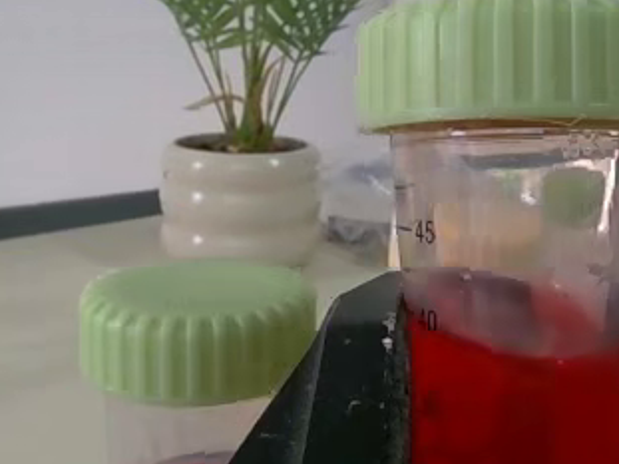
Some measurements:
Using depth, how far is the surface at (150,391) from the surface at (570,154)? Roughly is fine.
0.07 meters
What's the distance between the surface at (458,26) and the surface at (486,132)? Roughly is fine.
0.01 meters
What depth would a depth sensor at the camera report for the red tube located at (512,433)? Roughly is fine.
0.08 meters
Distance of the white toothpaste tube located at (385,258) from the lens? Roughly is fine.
white toothpaste tube not visible
